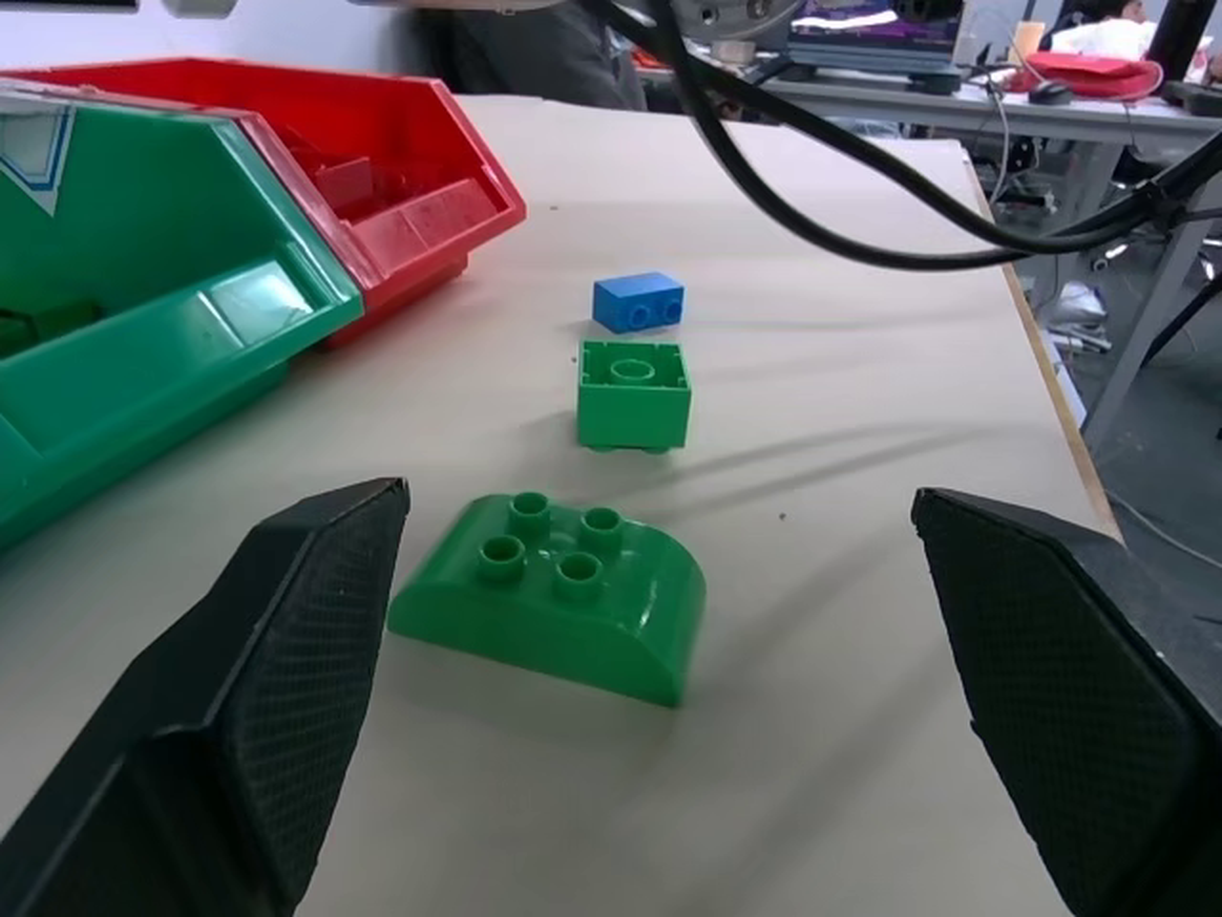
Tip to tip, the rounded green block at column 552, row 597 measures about 6 centimetres.
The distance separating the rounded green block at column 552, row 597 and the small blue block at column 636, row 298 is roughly 17 centimetres.
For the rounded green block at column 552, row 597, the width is 4 centimetres.
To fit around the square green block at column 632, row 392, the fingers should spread 3 centimetres.
